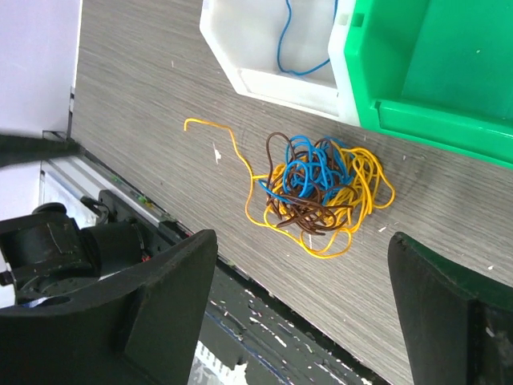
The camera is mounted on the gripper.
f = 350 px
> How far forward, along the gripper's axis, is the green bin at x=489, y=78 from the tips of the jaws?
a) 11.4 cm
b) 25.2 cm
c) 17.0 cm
a) 11.4 cm
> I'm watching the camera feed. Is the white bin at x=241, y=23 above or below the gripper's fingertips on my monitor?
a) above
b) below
a) above
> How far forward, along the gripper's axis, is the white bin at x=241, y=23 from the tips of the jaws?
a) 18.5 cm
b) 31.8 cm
a) 18.5 cm
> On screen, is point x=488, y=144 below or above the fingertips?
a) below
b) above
b) above
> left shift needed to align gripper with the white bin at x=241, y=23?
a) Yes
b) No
a) Yes
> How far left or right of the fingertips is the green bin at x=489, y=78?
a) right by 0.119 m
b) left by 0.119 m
a) right by 0.119 m
